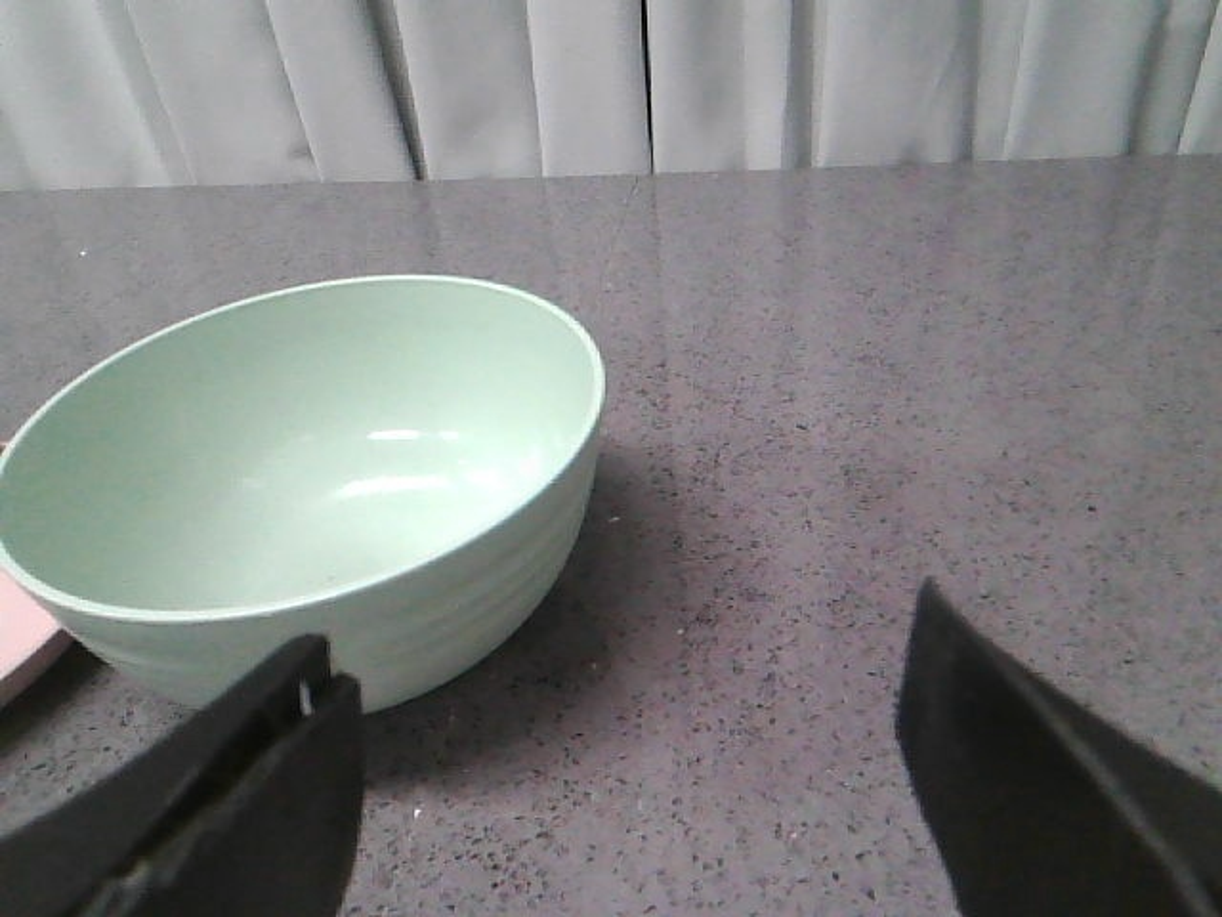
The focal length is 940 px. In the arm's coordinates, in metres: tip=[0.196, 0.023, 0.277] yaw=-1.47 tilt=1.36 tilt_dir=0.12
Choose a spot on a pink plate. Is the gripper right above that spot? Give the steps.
Pink plate: pixel (27, 660)
Where the gripper would land: below the image
Offset right in the image ≈ -0.216 m
Offset up in the image ≈ 0.151 m
Image right, in the arm's axes = (cos(yaw), sin(yaw)) = (cos(-1.47), sin(-1.47)) = (0.101, -0.995)
Image up, in the arm's axes = (-sin(yaw), cos(yaw)) = (0.995, 0.101)
Move = offset right × image right + offset up × image up = -0.216 × (0.101, -0.995) + 0.151 × (0.995, 0.101) = (0.128, 0.230) m
Goal = tip + move = (0.196, 0.023) + (0.128, 0.230) = (0.324, 0.253) m
Distance to move = √(0.128² + 0.230²) = 0.263 m
Lined up (within 0.02 m)? 0.263 ≥ 0.02, so no
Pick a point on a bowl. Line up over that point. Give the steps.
Bowl: pixel (346, 459)
Where the gripper would land: below the image
Offset right in the image ≈ -0.130 m
Offset up in the image ≈ 0.257 m
Image right, in the arm's axes = (cos(yaw), sin(yaw)) = (cos(-1.47), sin(-1.47)) = (0.101, -0.995)
Image up, in the arm's axes = (-sin(yaw), cos(yaw)) = (0.995, 0.101)
Move = offset right × image right + offset up × image up = -0.130 × (0.101, -0.995) + 0.257 × (0.995, 0.101) = (0.243, 0.155) m
Goal = tip + move = (0.196, 0.023) + (0.243, 0.155) = (0.439, 0.178) m
Distance to move = √(0.243² + 0.155²) = 0.288 m
Lined up before moving (within 0.02 m)? 0.288 ≥ 0.02, so no
